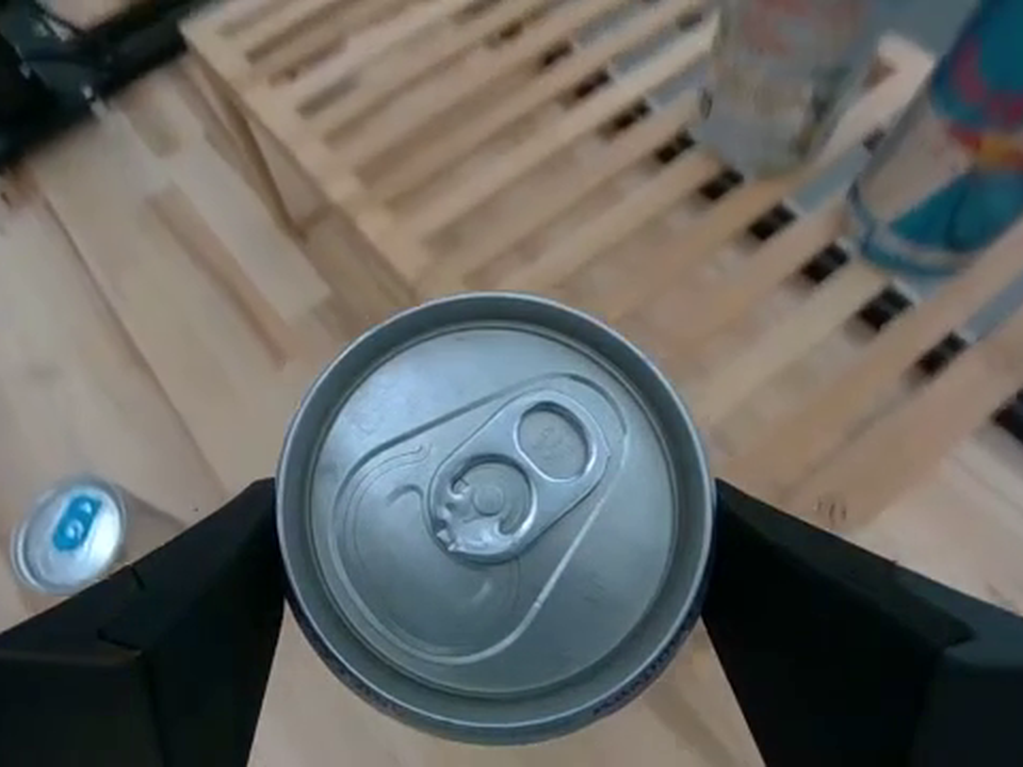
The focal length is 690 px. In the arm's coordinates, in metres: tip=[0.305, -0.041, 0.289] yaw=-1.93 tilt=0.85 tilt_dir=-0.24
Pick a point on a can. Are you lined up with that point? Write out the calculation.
Can: pixel (495, 488)
Going straight down, the gripper lands at: (496, 506)
Error right in the picture ≈ 0.000 m
Error up in the picture ≈ -0.003 m
Picture right, in the arm's axes = (cos(yaw), sin(yaw)) = (cos(-1.93), sin(-1.93)) = (-0.352, -0.936)
Picture up, in the arm's axes = (-sin(yaw), cos(yaw)) = (0.936, -0.352)
Move = error right × picture right + error up × picture up = 0.000 × (-0.352, -0.936) + (-0.003) × (0.936, -0.352) = (-0.003, 0.001) m
Target = tip + move = (0.305, -0.041) + (-0.003, 0.001) = (0.302, -0.040) m
Distance to move = √((-0.003)² + 0.001²) = 0.003 m
Lined up (within 0.02 m)? 0.003 < 0.02, so yes
